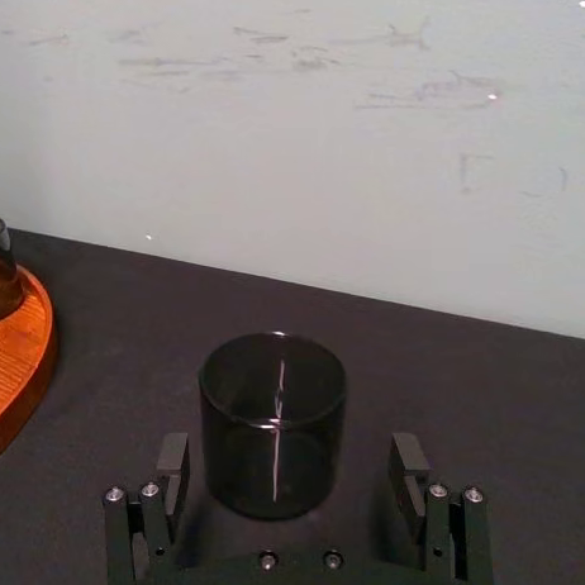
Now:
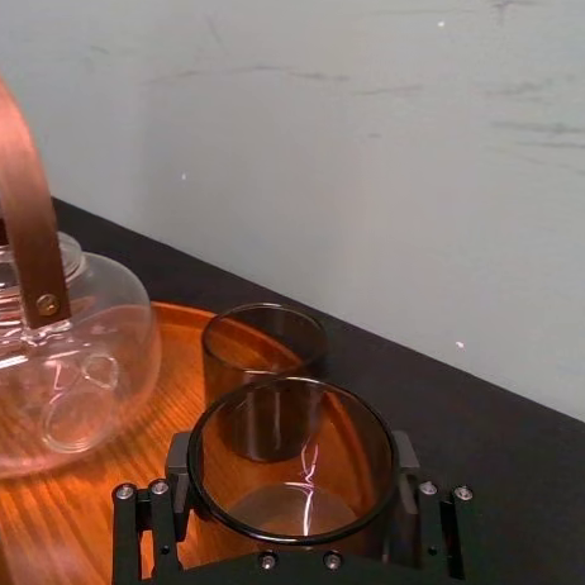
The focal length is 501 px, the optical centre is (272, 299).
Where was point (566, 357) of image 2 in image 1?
[209, 228]
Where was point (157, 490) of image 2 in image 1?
on the gripper
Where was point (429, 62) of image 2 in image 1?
[67, 16]
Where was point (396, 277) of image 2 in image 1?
[92, 194]
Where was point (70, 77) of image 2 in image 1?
out of view
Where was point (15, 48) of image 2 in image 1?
out of view
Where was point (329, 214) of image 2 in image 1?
[31, 150]
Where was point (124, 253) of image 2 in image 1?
out of view
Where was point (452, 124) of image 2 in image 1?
[95, 64]
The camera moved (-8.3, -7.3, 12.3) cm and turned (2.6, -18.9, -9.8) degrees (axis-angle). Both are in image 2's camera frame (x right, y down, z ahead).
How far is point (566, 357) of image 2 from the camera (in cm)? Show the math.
Match in image 1: (209, 228)
Lens distortion: small
Without the rotation = (209, 228) rotated by (-2.6, 18.9, 9.8) degrees = (387, 255)
Disparity in x = 387 - 566 = -179 px
Pixels from centre = 387 - 272 = 115 px
Depth = (focal length * move right - pixels from centre * move ahead) / disparity = (501 * (-8.3) - 115 * 12.3) / (-179) = (-4158.3 - 1414.5) / (-179) = -5572.8 / (-179) = 31.1 cm
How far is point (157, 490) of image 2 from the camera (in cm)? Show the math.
Match in image 1: it moves with the camera, so can't triangulate
Depth: about 15.1 cm
